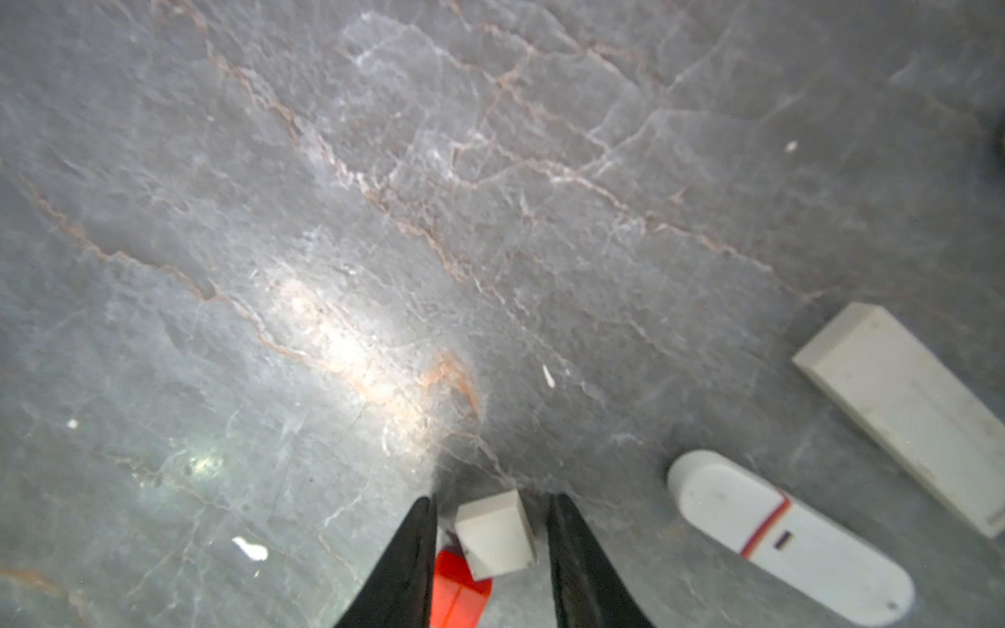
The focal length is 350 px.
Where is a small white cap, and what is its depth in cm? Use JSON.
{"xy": [492, 535], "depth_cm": 9.2}
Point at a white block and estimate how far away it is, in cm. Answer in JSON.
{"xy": [902, 413], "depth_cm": 7.6}
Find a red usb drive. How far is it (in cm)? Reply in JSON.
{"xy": [460, 592], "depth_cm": 9.6}
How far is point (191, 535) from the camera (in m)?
0.110
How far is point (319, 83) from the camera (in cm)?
8.4
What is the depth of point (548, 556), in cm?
9.9
